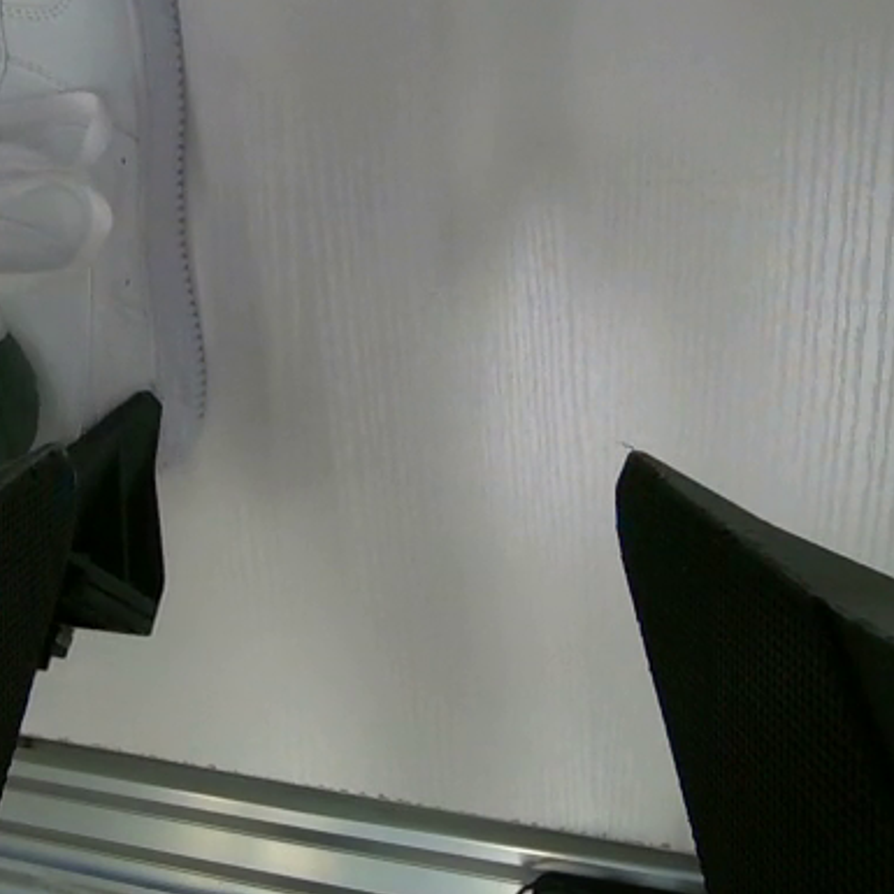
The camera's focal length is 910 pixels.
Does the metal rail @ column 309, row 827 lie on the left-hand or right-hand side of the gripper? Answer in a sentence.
To line up with the metal rail @ column 309, row 827, the gripper must shift left.
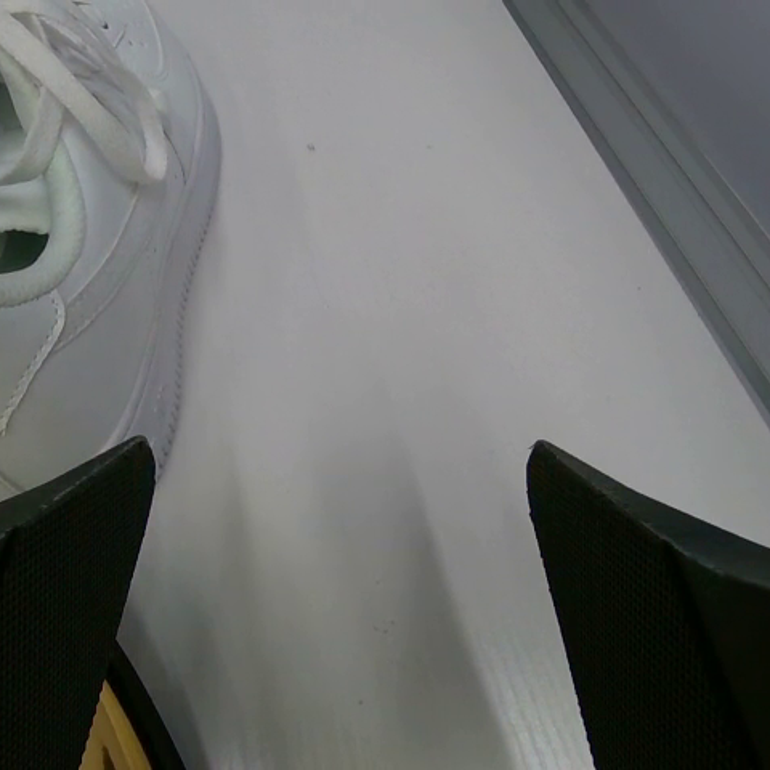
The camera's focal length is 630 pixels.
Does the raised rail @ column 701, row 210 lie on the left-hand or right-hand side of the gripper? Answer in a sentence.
To line up with the raised rail @ column 701, row 210, the gripper must shift right.
